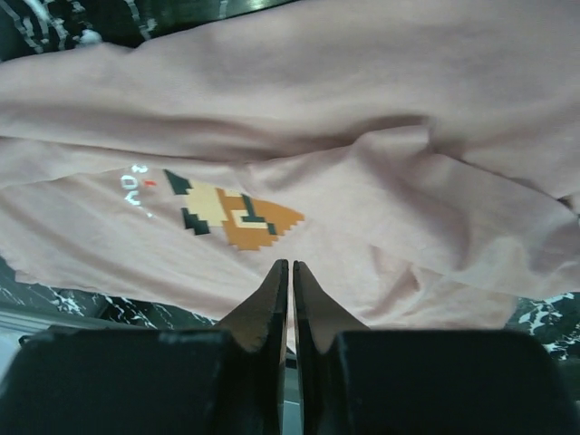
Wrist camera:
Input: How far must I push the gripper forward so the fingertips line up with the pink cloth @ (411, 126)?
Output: Along the tool axis, the pink cloth sits beyond the tool tip by 8.3 cm.
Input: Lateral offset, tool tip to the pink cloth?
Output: With respect to the gripper tips, the lateral displacement of the pink cloth is 6.7 cm right.
